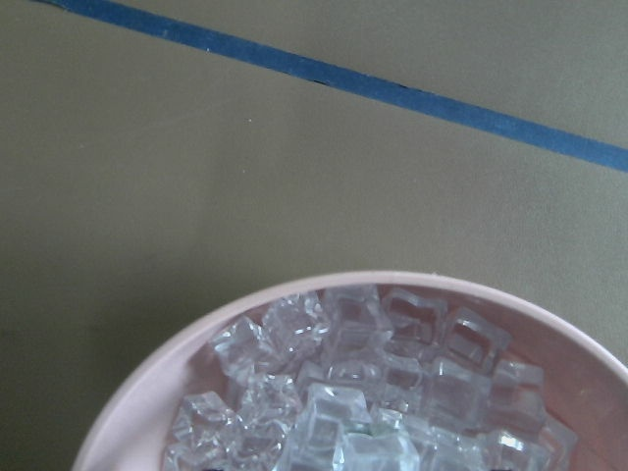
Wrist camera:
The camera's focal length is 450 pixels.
Give me the range from the camera to point x=381, y=32. Roughly is fine. Answer: About 0.21 metres.
What is the depth value of point x=7, y=259? Roughly is fine. Answer: I'd estimate 0.23 metres.
Can you estimate how far point x=564, y=219 is from point x=7, y=259? Roughly is fine. Answer: Roughly 0.28 metres in a straight line.
Point x=76, y=262 to point x=381, y=32, how far? Roughly is fine. Answer: It's about 0.19 metres.
At what distance from the camera does point x=76, y=262 appear? Roughly is fine. Answer: Point x=76, y=262 sits about 0.23 metres away.
